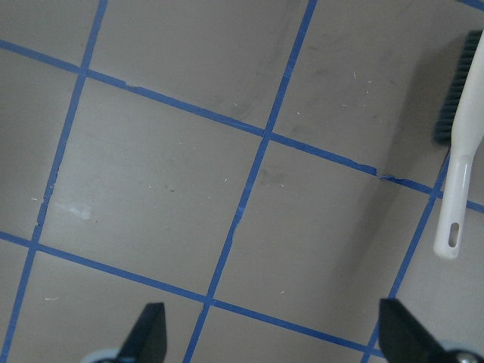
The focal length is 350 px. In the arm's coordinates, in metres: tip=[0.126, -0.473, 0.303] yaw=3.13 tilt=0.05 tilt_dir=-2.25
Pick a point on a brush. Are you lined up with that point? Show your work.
Brush: at (459, 125)
Going straight down, the gripper lands at: (248, 210)
Error right in the image ≈ 0.243 m
Error up in the image ≈ 0.103 m
Image right, in the arm's axes = (cos(yaw), sin(yaw)) = (cos(3.13), sin(3.13)) = (-1.000, 0.012)
Image up, in the arm's axes = (-sin(yaw), cos(yaw)) = (-0.012, -1.000)
Move = error right × image right + error up × image up = 0.243 × (-1.000, 0.012) + 0.103 × (-0.012, -1.000) = (-0.244, -0.100) m
Goal = tip + move = (0.126, -0.473) + (-0.244, -0.100) = (-0.118, -0.573) m
Distance to move = √((-0.244)² + (-0.100)²) = 0.264 m
Lined up (within 0.02 m)? 0.264 ≥ 0.02, so no
